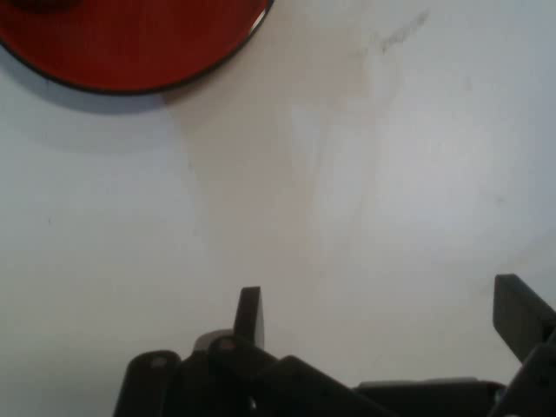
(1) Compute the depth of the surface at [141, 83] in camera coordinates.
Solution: Approx. 39.4 centimetres.
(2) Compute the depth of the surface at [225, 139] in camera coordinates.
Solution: Approx. 42.0 centimetres.
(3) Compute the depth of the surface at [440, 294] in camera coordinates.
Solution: Approx. 42.1 centimetres.
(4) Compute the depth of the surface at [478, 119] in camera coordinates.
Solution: Approx. 43.0 centimetres.
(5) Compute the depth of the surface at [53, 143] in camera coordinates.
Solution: Approx. 41.3 centimetres.
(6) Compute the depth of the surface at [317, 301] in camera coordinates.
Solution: Approx. 41.6 centimetres.
